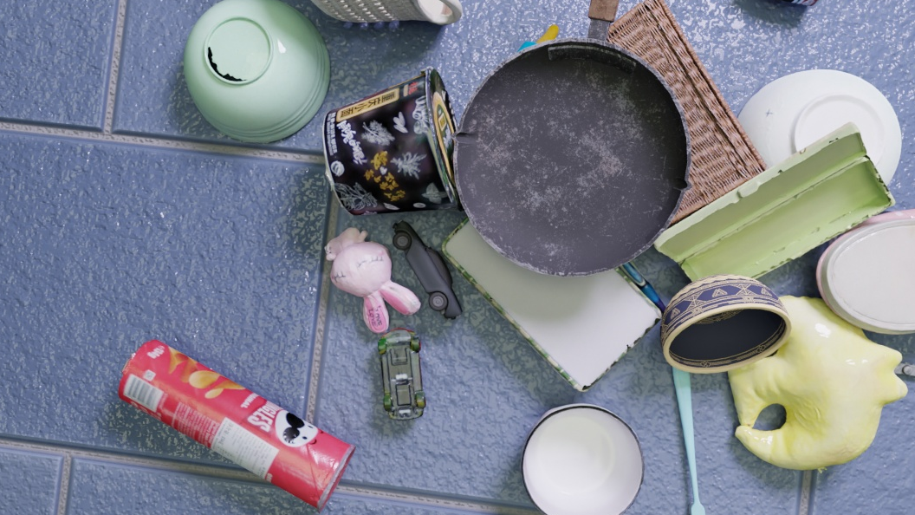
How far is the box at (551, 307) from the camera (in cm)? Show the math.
Opposite edges: (462, 222), (609, 369)
True size ~ 20.4 cm
Apparent size = sqrt((609 - 462)**2 + (369 - 222)**2) = 208 px
Focal length ~ 800 px
Distance = focal length * true size / apparent size = 800 * 20.4 / 208 = 78.5 cm
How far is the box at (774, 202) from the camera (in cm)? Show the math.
Opposite edges: (681, 267), (873, 163)
True size ~ 19.7 cm
Apparent size = sqrt((873 - 681)**2 + (267 - 163)**2) = 218 px
Distance = focal length * true size / apparent size = 800 * 19.7 / 218 = 72.3 cm
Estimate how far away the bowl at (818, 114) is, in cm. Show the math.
Opposite edges: (738, 115), (901, 139)
True size ~ 15.7 cm
Apparent size = sqrt((901 - 738)**2 + (139 - 115)**2) = 165 px
Distance = focal length * true size / apparent size = 800 * 15.7 / 165 = 76.1 cm
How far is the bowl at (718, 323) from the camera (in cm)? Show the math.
Opposite edges: (660, 323), (791, 323)
True size ~ 12.0 cm
Apparent size = 791 - 660 = 131 px
Distance = focal length * true size / apparent size = 800 * 12.0 / 131 = 73.3 cm
